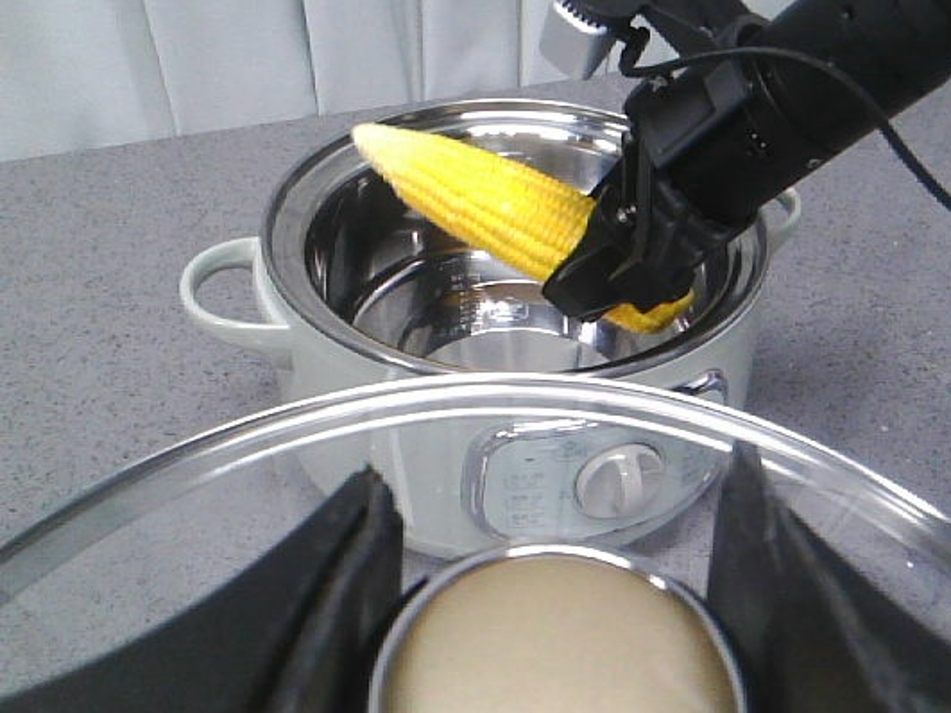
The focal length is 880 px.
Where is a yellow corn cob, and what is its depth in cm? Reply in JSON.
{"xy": [491, 201], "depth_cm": 39.7}
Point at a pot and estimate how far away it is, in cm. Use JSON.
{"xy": [368, 296], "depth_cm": 47.6}
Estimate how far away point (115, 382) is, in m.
0.508
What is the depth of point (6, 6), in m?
0.614
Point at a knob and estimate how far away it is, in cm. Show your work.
Pixel: (618, 479)
Endpoints: (575, 481), (661, 481)
Size in the image = 661 - 575 = 86 px
Real size ≈ 3.5 cm
Depth = focal length · real size / size in the image = 880 · 3.5 / 86 = 35.8 cm
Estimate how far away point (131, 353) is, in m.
0.527
